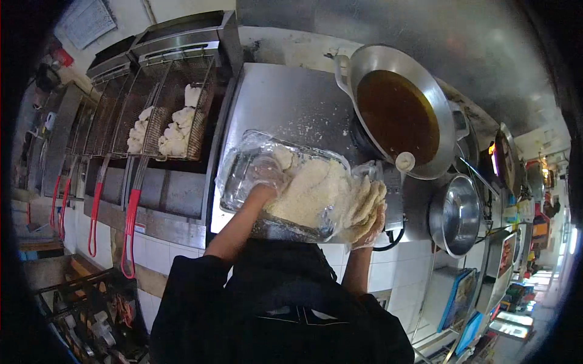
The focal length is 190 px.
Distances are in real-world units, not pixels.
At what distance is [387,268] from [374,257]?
7.68 inches

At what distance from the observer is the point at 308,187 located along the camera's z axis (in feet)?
1.951

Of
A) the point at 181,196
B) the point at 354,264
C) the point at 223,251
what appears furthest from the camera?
the point at 181,196

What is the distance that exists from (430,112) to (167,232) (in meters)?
1.007

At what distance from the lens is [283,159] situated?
0.580 metres

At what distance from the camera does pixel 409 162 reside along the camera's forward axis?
38.5 cm

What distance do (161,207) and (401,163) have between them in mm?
776

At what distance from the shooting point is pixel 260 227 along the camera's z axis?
1.909 feet

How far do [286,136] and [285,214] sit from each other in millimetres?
262

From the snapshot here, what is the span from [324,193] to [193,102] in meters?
0.545

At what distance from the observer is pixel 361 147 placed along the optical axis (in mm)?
662

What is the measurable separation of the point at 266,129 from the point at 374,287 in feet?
5.168

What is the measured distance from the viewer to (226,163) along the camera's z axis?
0.553 meters

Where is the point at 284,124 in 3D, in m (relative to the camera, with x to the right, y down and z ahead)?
(-0.044, -0.202, 0.642)

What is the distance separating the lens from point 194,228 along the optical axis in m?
0.523

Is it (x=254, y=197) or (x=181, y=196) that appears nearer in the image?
(x=254, y=197)

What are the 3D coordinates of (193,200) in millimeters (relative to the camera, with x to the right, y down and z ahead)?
(-370, 67, 597)

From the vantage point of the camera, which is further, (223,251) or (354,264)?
(354,264)

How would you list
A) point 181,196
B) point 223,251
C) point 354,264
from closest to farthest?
point 223,251 → point 354,264 → point 181,196

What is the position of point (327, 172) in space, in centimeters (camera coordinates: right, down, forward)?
(10.0, -3.0, 60.9)

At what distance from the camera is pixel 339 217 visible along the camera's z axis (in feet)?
1.462

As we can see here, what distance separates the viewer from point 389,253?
1417mm

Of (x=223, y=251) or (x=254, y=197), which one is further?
(x=254, y=197)
